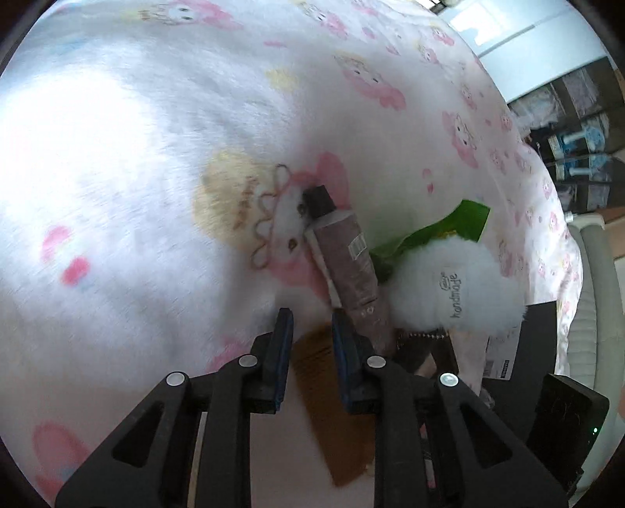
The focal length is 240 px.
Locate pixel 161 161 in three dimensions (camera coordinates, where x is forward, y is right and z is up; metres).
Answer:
(0.074, -0.056, 0.036)

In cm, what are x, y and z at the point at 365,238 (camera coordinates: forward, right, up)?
(14.1, 3.4, 1.1)

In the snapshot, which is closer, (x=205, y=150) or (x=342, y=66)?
(x=205, y=150)

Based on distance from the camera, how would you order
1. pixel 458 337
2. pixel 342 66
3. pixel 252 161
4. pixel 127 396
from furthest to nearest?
1. pixel 458 337
2. pixel 342 66
3. pixel 252 161
4. pixel 127 396

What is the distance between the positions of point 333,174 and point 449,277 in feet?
0.280

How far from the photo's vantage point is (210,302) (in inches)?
3.46

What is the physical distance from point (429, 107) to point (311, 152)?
0.204 m

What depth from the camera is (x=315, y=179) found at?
0.117m

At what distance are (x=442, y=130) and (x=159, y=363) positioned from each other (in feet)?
1.029

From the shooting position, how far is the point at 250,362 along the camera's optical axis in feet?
0.244

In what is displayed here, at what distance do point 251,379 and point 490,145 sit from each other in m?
0.710

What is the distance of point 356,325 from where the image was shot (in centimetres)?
12.9

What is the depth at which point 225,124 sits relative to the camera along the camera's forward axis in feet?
0.284

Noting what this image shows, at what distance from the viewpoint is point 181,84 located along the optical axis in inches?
2.87

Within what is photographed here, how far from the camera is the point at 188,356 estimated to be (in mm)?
79

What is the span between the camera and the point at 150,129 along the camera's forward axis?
0.226 ft

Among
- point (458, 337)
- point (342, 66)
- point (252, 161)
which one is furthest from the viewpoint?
point (458, 337)

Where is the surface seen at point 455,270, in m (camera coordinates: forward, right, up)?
(0.115, 0.081, -0.008)

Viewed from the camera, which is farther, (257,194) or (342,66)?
(342,66)

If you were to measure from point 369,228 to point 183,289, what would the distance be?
10.9 centimetres

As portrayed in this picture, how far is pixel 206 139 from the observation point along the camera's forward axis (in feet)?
0.271

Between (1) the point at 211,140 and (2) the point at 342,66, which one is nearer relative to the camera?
(1) the point at 211,140

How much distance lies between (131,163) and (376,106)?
0.164 m
